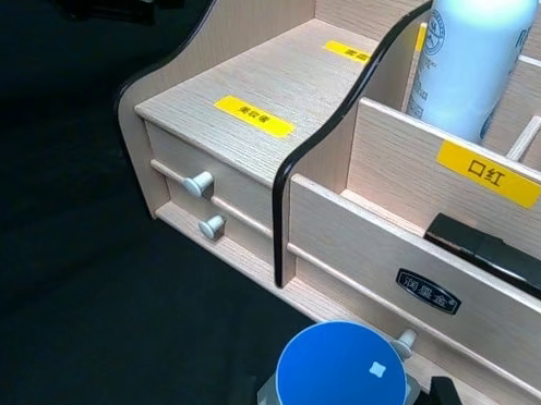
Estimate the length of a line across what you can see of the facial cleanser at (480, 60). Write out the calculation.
Actual size ≈ 4.1 cm
Opposite edges: (423, 45), (512, 69)
Apparent size = √((512 - 423)² + (69 - 45)²) = 92 px
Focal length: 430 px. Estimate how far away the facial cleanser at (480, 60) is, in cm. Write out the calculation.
Distance = focal length · actual size / apparent size = 430 · 4.1 / 92 = 19.2 cm
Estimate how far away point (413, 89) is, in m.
0.219
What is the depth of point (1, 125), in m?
0.352
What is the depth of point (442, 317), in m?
0.195
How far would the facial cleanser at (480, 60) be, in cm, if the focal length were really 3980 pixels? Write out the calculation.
Distance = focal length · actual size / apparent size = 3980 · 4.1 / 92 = 177.4 cm
